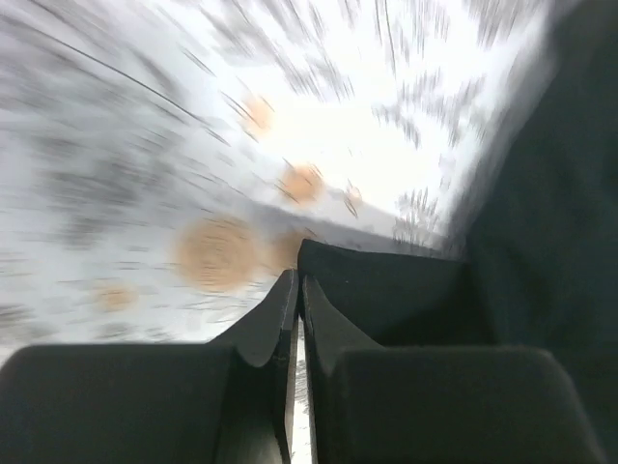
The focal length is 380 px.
[request] the depth at the point at (68,64)? Use cm. Just the number.
[reply] 13.9
[request] Between the point at (301,172) and the point at (68,64), how far is it? Use cm. Just the number.
[reply] 10.2
[request] How far into the scene is the point at (372,105), counting from the camera? Use cm. Just the number.
[reply] 17.9
[request] Depth reading at the point at (301,172)? Use cm. Just the number.
[reply] 18.0
[request] Find the depth of the point at (158,250). Use cm. Just the number.
[reply] 17.4
[request] So which is further, the point at (52,388) or the point at (147,75)?
[reply] point at (147,75)
